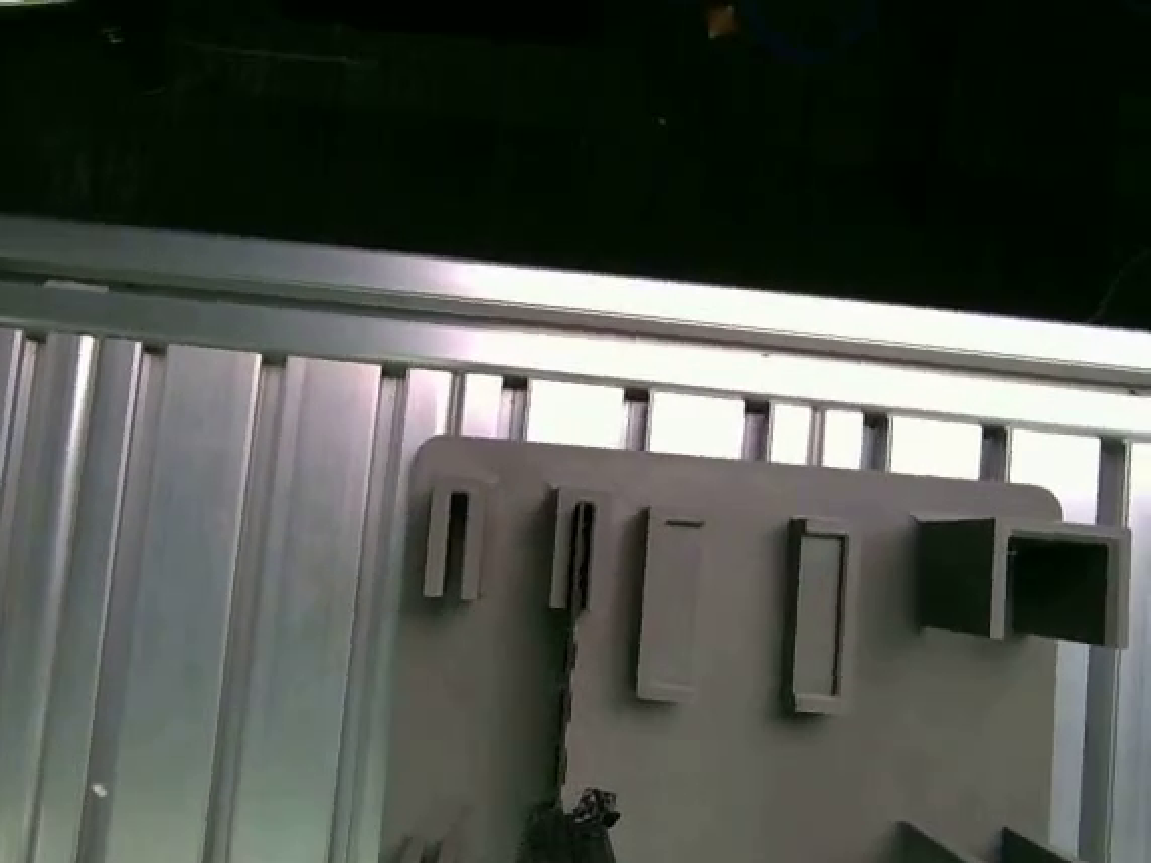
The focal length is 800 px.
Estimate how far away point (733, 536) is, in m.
0.250
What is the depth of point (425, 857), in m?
0.239
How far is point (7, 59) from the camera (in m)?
1.022
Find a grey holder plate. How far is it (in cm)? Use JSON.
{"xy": [809, 749], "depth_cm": 24.8}
